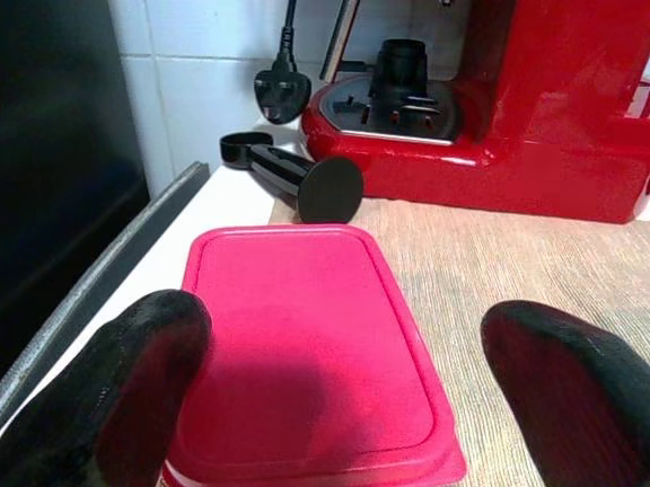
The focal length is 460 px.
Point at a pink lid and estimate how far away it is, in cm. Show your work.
Pixel: (308, 338)
Edge pixels: (194, 382), (440, 382)
Size in the image = 440 − 194 = 246 px
True size ≈ 5.8 cm
Distance = focal length × true size ÷ size in the image = 460 × 5.8 ÷ 246 = 10.8 cm
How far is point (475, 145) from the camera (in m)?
0.305
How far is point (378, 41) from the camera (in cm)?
42.3
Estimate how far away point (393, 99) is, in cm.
38.0
